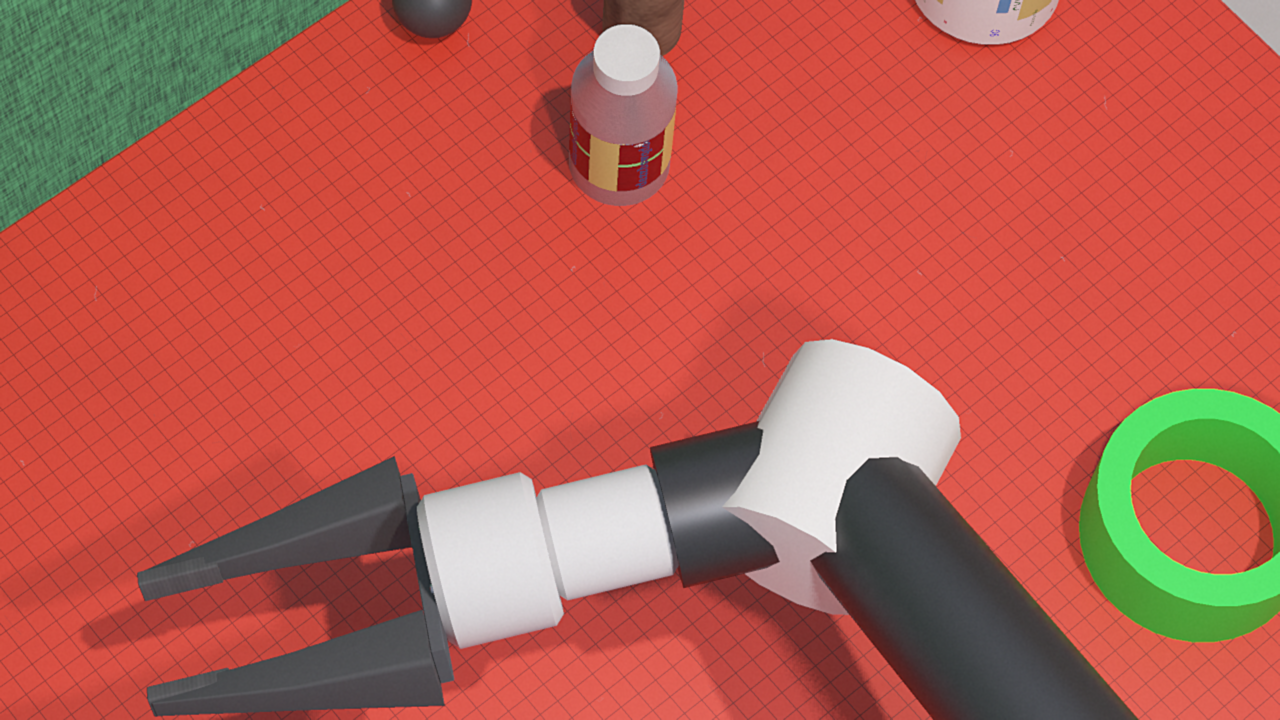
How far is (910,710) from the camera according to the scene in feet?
4.301

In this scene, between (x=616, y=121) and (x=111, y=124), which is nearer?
(x=616, y=121)

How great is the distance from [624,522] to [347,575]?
20.4cm

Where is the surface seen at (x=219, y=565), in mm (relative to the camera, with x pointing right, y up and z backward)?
(-174, -85, -1208)

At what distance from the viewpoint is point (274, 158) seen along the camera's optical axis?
141.8 centimetres

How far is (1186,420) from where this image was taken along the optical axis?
1.324 metres

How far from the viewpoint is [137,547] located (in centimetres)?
132.9

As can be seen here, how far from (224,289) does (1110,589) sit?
1.437 feet

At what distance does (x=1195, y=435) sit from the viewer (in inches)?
52.86

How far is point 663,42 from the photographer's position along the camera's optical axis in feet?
4.720

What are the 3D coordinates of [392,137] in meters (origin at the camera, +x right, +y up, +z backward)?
(-0.121, 0.109, -1.425)

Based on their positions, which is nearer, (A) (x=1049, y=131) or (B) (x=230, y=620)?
(B) (x=230, y=620)

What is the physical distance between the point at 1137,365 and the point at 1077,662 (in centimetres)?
33.3

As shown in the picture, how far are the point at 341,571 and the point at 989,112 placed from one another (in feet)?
1.299

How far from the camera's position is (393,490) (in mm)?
1209

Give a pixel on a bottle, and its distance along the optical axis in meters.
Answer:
(622,118), 1.345 meters

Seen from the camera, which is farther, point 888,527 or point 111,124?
point 111,124

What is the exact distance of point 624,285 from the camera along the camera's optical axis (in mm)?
1396
